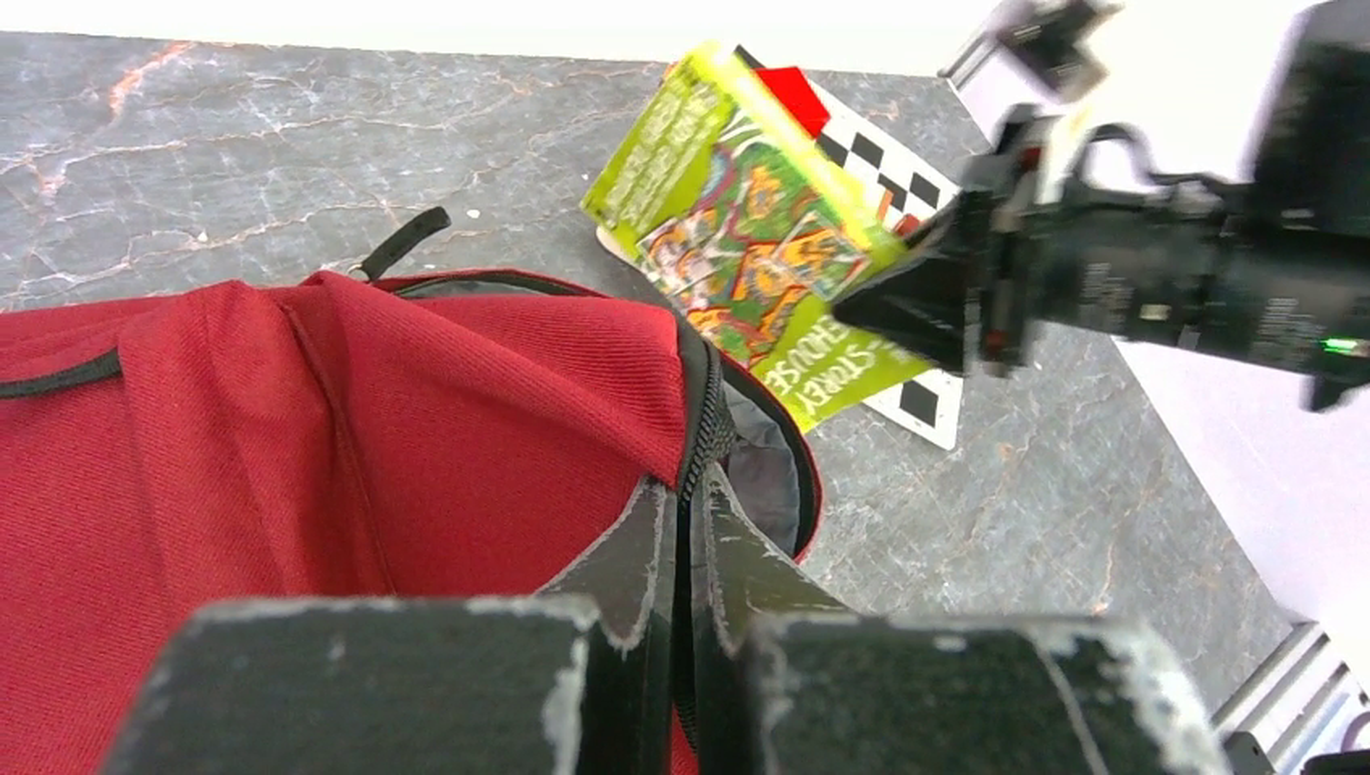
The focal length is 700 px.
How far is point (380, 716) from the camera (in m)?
0.030
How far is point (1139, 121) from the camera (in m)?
0.726
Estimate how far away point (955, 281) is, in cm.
30.2
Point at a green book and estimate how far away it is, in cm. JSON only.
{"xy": [739, 218], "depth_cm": 36.7}
